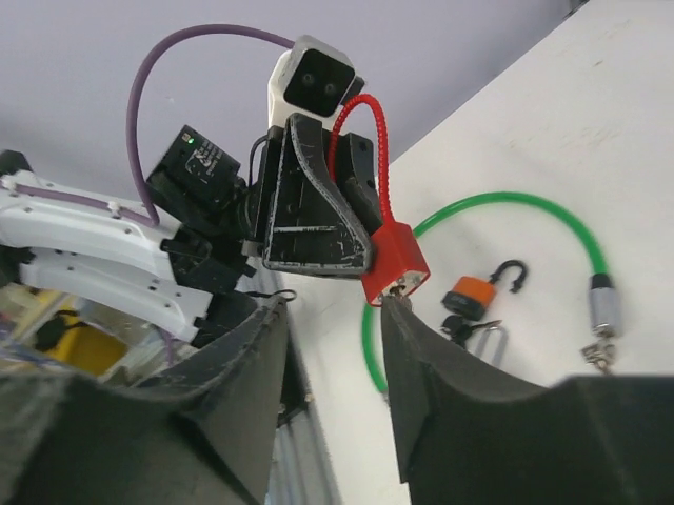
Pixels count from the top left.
<question>In cm, what are the coordinates of the silver cylinder in a camera-aligned frame (x right, y down, z forward) whose origin is the gripper's fingertip point?</question>
<answer>(23.0, 2.5, 19.9)</answer>
<question>What is the position of the rigid red lock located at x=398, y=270 relative to the gripper's fingertip point, as x, y, z in cm with camera axes x right, y down, z forward?</question>
<answer>(2.9, -1.1, 3.8)</answer>
